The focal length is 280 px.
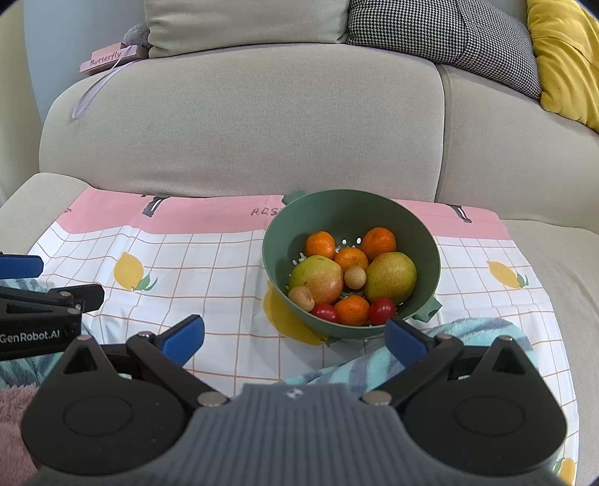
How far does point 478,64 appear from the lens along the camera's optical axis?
38.4 centimetres

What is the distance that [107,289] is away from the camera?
0.321 meters

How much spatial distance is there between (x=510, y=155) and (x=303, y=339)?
0.589 m

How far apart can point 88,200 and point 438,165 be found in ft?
2.395

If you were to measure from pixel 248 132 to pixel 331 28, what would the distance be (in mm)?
281

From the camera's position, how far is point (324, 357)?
274mm

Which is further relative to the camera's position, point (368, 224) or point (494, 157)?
point (494, 157)

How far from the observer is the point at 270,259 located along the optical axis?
0.300 m

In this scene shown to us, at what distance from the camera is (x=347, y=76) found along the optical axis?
0.420 meters

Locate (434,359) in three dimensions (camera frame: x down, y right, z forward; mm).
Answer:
(33, 42, 69)

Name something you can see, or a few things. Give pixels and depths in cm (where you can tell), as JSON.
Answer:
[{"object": "striped teal towel", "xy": [464, 333]}, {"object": "green colander bowl", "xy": [318, 221], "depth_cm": 36.3}, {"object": "beige sofa", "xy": [243, 123], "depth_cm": 45.4}]

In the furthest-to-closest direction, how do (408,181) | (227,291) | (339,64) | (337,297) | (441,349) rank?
(408,181) > (339,64) > (227,291) > (337,297) > (441,349)

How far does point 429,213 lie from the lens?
465mm

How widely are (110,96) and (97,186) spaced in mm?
208

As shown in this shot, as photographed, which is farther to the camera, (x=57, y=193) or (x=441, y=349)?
(x=57, y=193)

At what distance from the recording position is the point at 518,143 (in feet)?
1.427

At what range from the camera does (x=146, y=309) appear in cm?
30.9

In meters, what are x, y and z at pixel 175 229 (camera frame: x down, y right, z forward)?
(-0.028, -0.186, 0.422)
